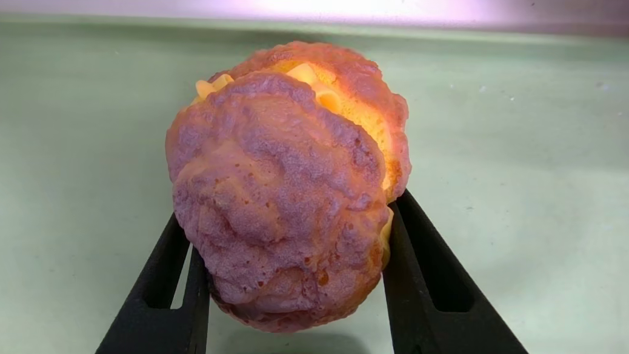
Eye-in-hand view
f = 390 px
- the small crackled bun at <285, 190> depth estimate: 9 centimeters
- estimated width of the small crackled bun at <285, 190>: 7 centimeters
